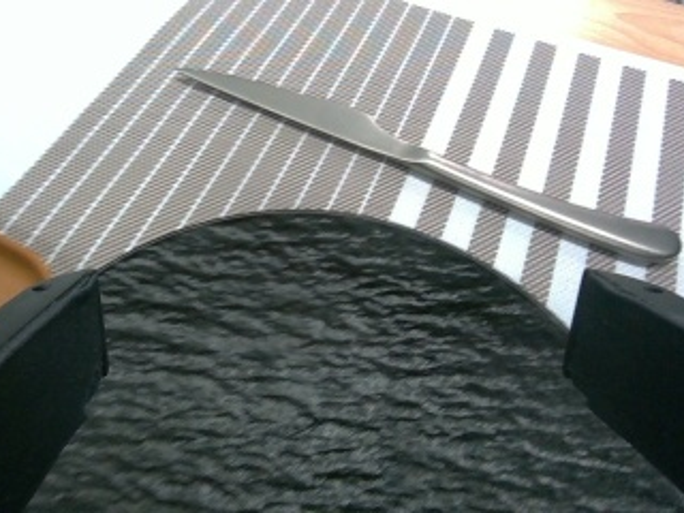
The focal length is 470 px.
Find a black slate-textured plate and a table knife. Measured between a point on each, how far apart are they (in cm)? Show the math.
Black slate-textured plate: at (351, 362), depth: about 15.1 cm
Table knife: at (437, 161), depth: about 20.3 cm
Gap in the image plane: about 8.8 cm
Depth gap = 20.3 - 15.1 = 5.2 cm
Total distance = sqrt(gap in the image plane^2 + depth gap^2) = sqrt(8.8^2 + 5.2^2) = 10.2 cm
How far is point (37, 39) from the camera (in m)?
0.245
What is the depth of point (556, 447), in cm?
13.6
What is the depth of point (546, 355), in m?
0.145
